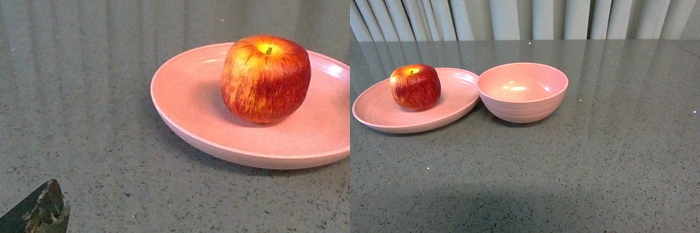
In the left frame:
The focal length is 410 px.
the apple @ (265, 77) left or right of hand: right
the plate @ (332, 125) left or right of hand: right
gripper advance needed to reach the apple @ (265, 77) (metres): 0.186
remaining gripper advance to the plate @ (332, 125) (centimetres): 19.9
